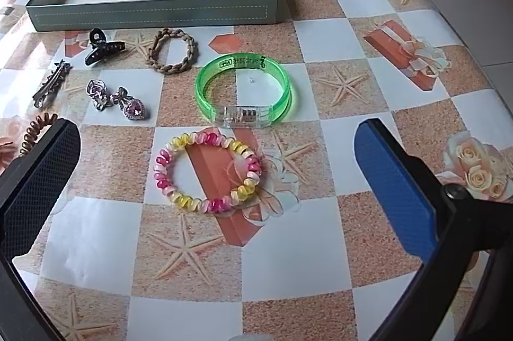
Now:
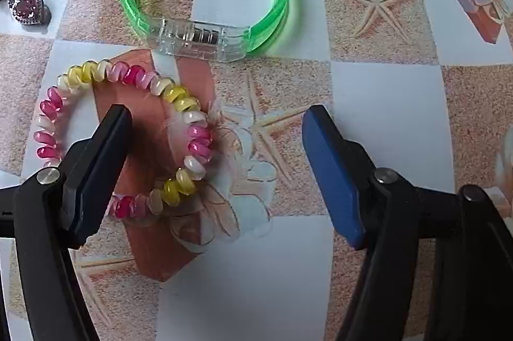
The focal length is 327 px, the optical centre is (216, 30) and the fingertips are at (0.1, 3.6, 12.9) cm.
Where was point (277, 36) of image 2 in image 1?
[287, 111]
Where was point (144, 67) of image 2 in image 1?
[216, 134]
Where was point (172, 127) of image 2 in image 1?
[236, 163]
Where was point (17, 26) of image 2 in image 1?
[126, 120]
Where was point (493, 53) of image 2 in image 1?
[430, 96]
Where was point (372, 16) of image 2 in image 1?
[342, 93]
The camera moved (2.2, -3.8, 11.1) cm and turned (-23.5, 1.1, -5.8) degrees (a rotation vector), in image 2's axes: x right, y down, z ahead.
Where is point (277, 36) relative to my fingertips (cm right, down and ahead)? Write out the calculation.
Same point in image 1: (287, 111)
Lens distortion: too large to triangulate
Depth ≈ 14.4 cm
Right of the camera = (x − centre x) × depth / focal length = (277 − 216) × 14.4 / 327 = 2.7 cm
Down from the camera = (y − centre y) × depth / focal length = (36 − 30) × 14.4 / 327 = 0.3 cm
From the fingertips = (right, down, depth) − fingertips = (2.7, 0.3, 14.4) − (0.1, 3.6, 12.9) = (2.6, -3.3, 1.5) cm
Between the fingers? no
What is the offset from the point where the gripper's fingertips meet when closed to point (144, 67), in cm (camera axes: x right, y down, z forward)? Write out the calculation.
Same point in image 1: (216, 134)
Lens distortion: too large to triangulate
Depth ≈ 13.6 cm
Right of the camera = (x − centre x) × depth / focal length = (144 − 216) × 13.6 / 327 = -3.0 cm
Down from the camera = (y − centre y) × depth / focal length = (67 − 30) × 13.6 / 327 = 1.5 cm
From the fingertips = (right, down, depth) − fingertips = (-3.0, 1.5, 13.6) − (0.1, 3.6, 12.9) = (-3.1, -2.1, 0.7) cm
Between the fingers? no
